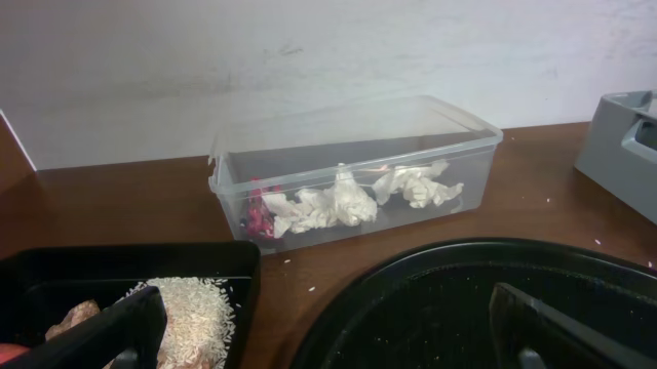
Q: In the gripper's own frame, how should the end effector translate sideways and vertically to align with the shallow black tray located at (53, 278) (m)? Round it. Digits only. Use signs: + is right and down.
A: (-0.29, 0.17)
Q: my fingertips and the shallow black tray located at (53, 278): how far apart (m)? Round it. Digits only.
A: 0.40
